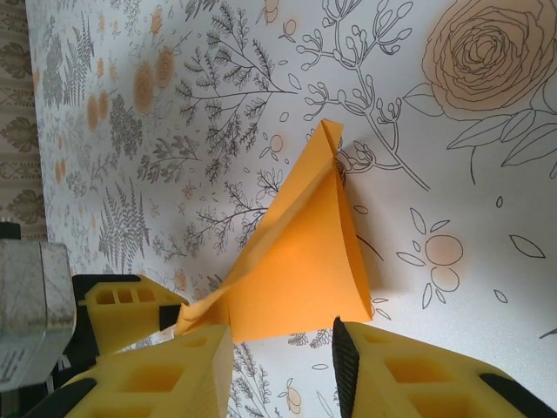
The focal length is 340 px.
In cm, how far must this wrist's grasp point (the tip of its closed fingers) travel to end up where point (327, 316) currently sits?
6.2

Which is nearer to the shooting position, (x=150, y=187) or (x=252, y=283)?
(x=252, y=283)

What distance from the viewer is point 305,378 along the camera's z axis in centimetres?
17.1

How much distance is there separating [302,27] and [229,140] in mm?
75

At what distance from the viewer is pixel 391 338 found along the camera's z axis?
0.08m

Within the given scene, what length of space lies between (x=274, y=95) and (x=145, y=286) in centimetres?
13.8

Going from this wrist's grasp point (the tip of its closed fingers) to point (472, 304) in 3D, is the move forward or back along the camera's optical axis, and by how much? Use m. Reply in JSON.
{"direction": "forward", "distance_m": 0.019}

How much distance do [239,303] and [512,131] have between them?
0.15 meters

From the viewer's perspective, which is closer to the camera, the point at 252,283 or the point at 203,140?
the point at 252,283

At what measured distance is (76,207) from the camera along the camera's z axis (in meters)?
0.48

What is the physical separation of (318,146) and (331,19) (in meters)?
0.05

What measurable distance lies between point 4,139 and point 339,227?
29.55 inches

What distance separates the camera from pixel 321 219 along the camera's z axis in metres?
0.15

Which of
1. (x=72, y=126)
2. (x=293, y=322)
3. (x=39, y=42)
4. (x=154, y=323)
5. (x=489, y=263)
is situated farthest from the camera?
(x=39, y=42)

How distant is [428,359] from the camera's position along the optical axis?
7.0cm

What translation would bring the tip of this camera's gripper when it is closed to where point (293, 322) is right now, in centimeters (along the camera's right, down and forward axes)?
(0.5, 2.0, 7.2)

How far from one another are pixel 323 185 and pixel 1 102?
0.76 m

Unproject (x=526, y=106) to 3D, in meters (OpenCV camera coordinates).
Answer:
(0.071, -0.030, 0.097)

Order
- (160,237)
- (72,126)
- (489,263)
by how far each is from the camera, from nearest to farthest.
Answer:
(489,263), (160,237), (72,126)

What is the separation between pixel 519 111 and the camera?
0.10m

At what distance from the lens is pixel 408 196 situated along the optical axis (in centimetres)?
12.5

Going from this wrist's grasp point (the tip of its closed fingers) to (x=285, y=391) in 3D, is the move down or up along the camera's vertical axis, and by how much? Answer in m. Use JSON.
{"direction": "down", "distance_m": 0.064}

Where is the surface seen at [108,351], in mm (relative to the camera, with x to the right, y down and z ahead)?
(-105, 86, 204)

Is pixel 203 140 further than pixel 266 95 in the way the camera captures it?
Yes

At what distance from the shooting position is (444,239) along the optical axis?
0.12m

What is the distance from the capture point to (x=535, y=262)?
0.10 m

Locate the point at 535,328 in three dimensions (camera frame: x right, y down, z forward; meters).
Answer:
(0.076, 0.036, 0.100)
